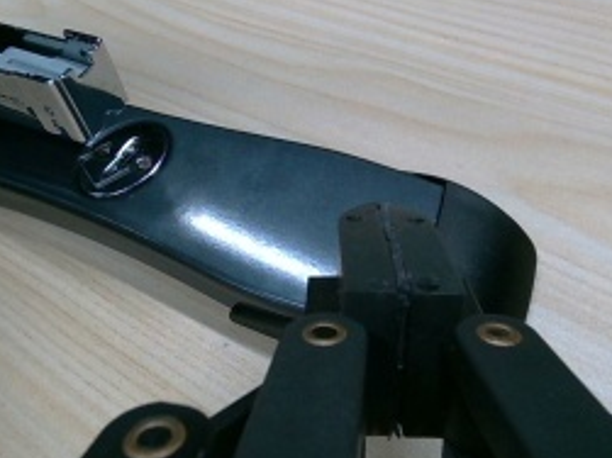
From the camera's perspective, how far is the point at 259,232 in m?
0.125

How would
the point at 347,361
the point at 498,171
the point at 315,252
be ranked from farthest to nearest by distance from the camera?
the point at 498,171 → the point at 315,252 → the point at 347,361

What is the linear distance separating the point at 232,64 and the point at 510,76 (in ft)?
0.317

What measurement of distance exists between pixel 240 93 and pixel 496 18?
0.326 feet

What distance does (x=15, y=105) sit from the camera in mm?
134

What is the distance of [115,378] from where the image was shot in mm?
124

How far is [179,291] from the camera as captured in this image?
0.136m

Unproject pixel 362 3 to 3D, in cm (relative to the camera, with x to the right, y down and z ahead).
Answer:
(2.2, -8.9, 20.7)

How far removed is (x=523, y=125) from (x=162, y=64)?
12.8 cm

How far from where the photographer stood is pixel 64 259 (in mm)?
146

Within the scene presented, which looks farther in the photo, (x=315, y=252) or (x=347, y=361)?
(x=315, y=252)

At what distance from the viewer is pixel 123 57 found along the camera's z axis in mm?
201

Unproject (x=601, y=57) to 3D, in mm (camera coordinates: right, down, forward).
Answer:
(100, -58, 173)

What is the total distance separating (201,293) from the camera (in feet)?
0.441

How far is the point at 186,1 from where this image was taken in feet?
0.724

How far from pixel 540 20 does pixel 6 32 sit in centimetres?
17.2

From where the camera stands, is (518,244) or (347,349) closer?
(347,349)
